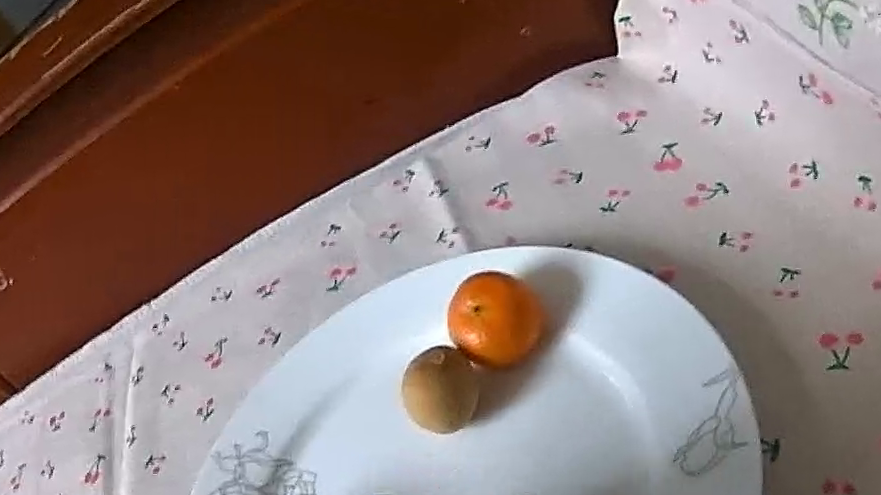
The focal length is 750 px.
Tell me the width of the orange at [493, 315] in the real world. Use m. 0.033 meters
